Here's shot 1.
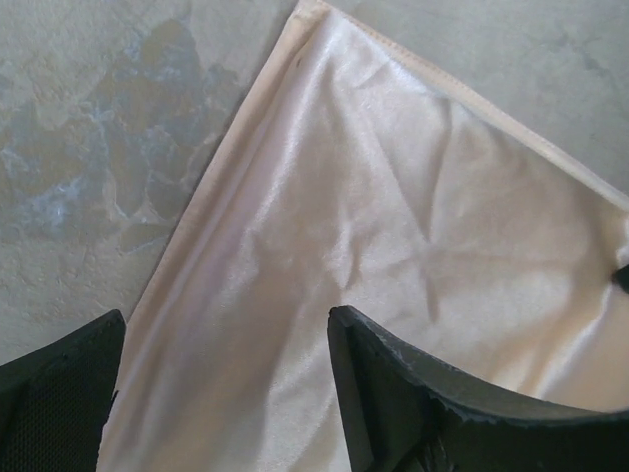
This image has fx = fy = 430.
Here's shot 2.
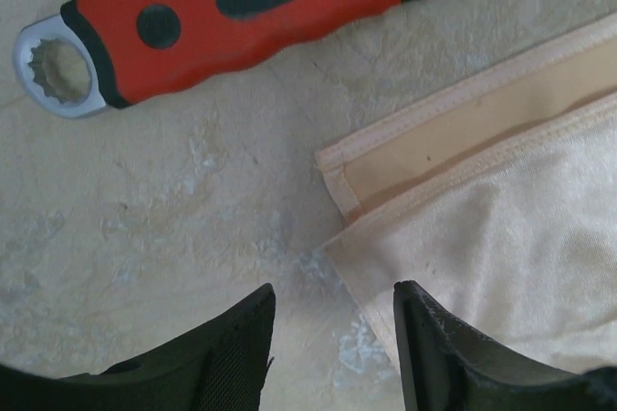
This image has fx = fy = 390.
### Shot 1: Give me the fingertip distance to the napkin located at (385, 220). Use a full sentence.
The distance from the fingertips to the napkin located at (385, 220) is 3.4 inches.

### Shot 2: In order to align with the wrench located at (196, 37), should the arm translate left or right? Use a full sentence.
For alignment with the wrench located at (196, 37), the direction of travel is left.

